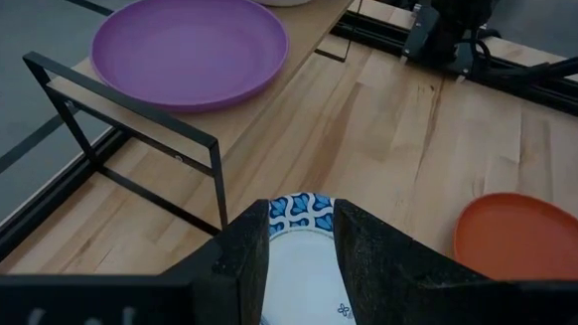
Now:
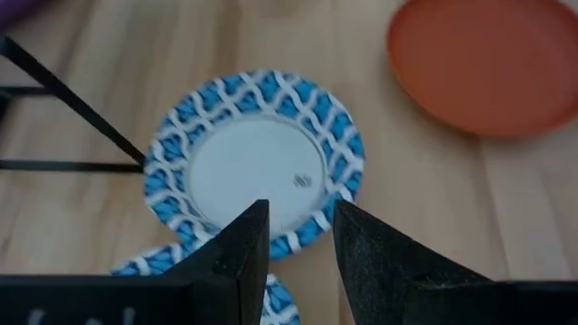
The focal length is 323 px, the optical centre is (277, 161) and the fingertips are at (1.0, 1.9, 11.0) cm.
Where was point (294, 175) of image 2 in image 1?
[340, 303]
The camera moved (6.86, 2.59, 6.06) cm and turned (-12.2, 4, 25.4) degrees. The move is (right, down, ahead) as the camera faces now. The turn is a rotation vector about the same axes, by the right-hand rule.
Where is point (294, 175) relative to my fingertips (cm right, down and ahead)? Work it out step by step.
Same point in image 1: (340, 303)
Lens distortion: small
Without the rotation = (340, 303) rotated by (12.2, -4, -25.4) degrees = (351, 195)
Parallax in x = 351 − 294 = 57 px
Pixels from centre = 351 − 277 = 74 px
Depth = (focal length × move right − pixels from centre × move ahead) ÷ parallax = (323 × 6.86 − 74 × 6.06) ÷ 57 = (2215.78 − 448.44) ÷ 57 = 1767.34 ÷ 57 = 31.0 cm
Right of the camera = (x − centre x) × depth ÷ focal length = (294 − 277) × 31.0 ÷ 323 = 1.6 cm
Down from the camera = (y − centre y) × depth ÷ focal length = (175 − 161) × 31.0 ÷ 323 = 1.3 cm
From the fingertips = (right, down, depth) − fingertips = (1.6, 1.3, 31.0) − (1.0, 1.9, 11.0) = (0.6, -0.6, 20.0) cm
Would the fingertips close on that exact spot? no
